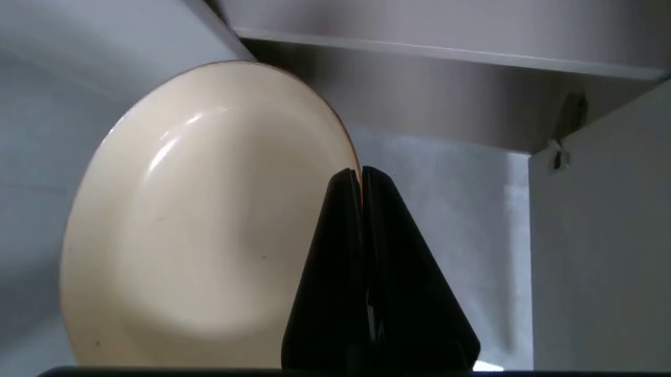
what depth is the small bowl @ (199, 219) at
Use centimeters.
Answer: 16.3 cm.
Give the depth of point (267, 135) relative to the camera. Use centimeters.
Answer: 15.6 cm.
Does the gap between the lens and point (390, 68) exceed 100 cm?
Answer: Nope.
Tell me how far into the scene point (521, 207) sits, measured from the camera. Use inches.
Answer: 24.8 in.
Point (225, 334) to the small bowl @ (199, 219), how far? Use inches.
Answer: 2.1 in.
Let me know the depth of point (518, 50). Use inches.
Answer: 11.4 in.
